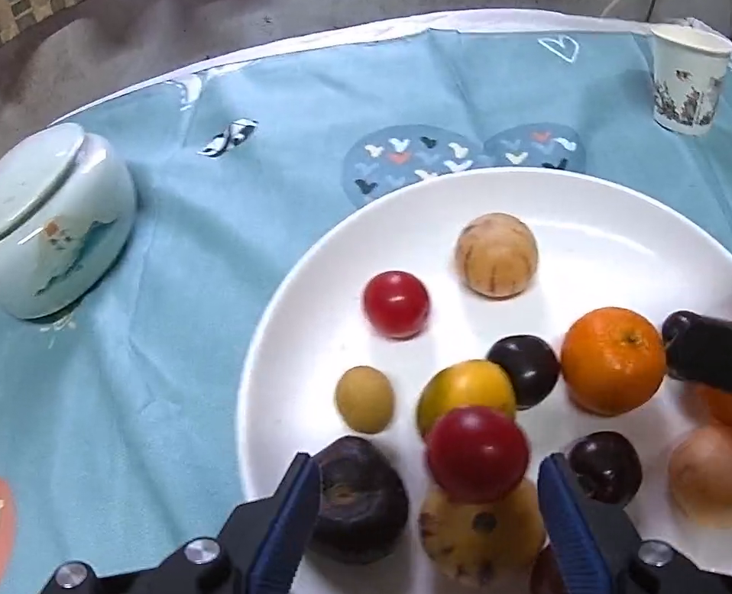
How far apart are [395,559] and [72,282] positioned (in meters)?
0.243

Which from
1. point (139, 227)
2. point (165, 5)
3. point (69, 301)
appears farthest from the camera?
point (165, 5)

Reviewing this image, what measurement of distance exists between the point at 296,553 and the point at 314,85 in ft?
1.218

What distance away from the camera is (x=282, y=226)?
10.90 inches

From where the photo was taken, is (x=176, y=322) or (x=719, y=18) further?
(x=719, y=18)

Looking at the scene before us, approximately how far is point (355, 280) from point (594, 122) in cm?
23.2

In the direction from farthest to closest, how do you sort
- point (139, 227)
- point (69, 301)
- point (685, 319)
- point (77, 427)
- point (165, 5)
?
point (165, 5)
point (139, 227)
point (69, 301)
point (77, 427)
point (685, 319)

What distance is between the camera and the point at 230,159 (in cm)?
32.5

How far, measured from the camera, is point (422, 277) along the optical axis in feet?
0.769

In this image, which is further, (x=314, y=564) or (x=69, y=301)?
(x=69, y=301)

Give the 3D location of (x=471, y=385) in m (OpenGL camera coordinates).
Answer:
(0.037, -0.032, -0.163)

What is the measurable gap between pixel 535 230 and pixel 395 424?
12.7 cm

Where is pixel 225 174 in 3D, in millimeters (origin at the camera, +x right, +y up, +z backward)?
(-100, 87, -315)

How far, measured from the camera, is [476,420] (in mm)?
127

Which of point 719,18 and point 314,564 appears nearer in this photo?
point 314,564

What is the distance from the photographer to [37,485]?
0.641 feet

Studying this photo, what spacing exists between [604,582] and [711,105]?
0.379m

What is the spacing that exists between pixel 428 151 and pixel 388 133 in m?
0.036

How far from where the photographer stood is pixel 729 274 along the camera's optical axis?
186mm

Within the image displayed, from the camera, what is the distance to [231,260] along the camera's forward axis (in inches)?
10.47

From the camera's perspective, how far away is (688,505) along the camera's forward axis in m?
0.136

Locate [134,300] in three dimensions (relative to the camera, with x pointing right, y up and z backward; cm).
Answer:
(-14.0, 0.1, -26.0)

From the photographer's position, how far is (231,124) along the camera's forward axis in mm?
350
